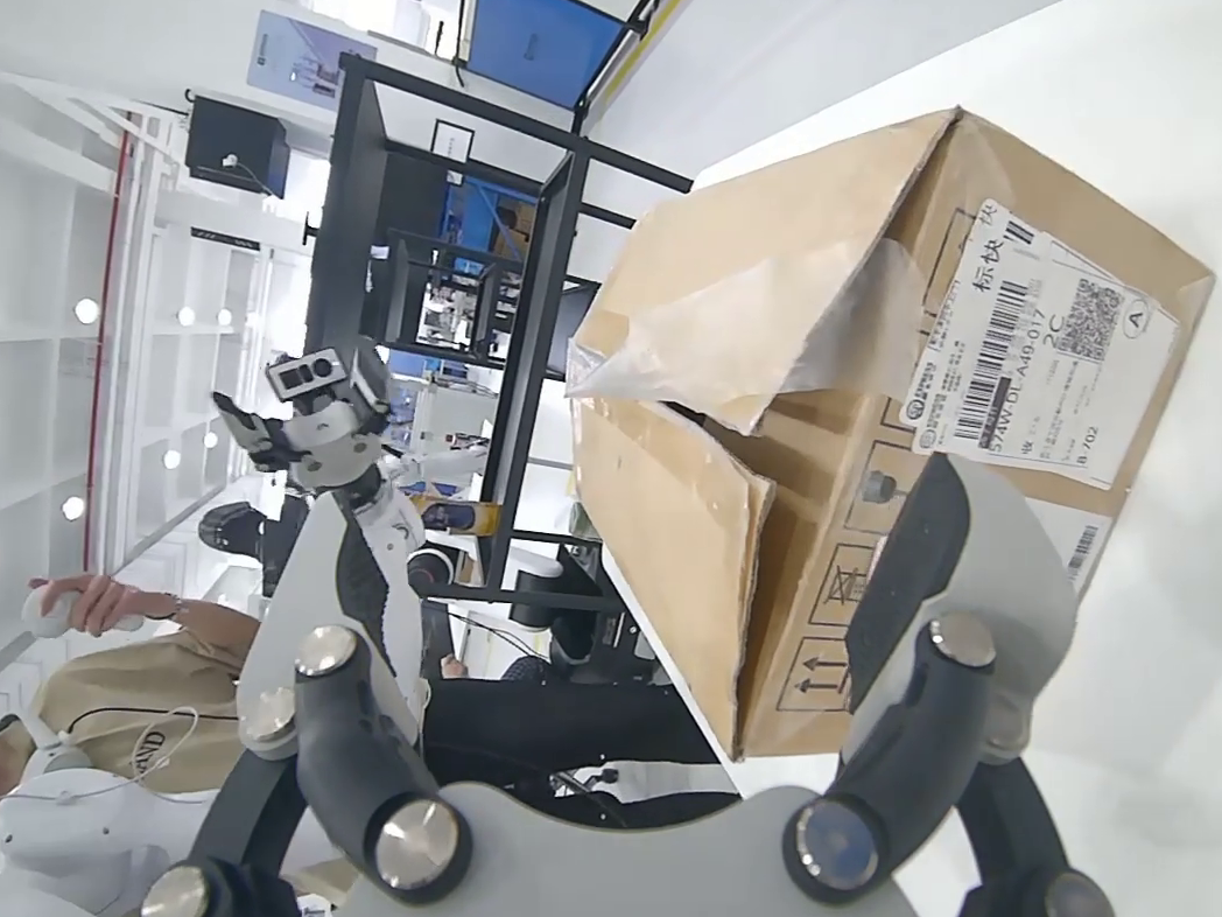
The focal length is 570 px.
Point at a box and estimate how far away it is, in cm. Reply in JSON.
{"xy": [870, 305], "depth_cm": 18.0}
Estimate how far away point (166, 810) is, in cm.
51.2
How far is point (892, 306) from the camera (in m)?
0.180
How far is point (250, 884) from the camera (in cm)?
6.6
